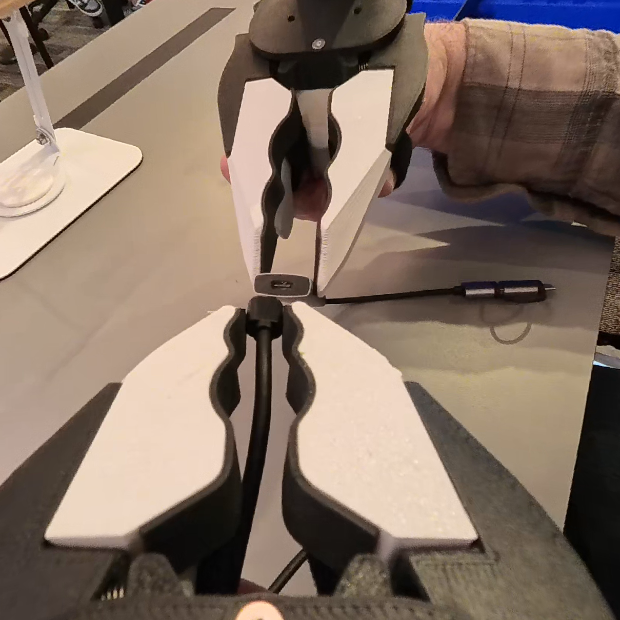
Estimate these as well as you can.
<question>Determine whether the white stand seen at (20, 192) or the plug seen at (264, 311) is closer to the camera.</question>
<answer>The plug is nearer the lens.</answer>
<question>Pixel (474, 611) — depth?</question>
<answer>Its depth is about 5.4 cm.</answer>
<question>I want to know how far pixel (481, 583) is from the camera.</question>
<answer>That's 5.7 cm.</answer>
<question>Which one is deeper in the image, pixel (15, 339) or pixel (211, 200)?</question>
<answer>My answer is pixel (211, 200).</answer>
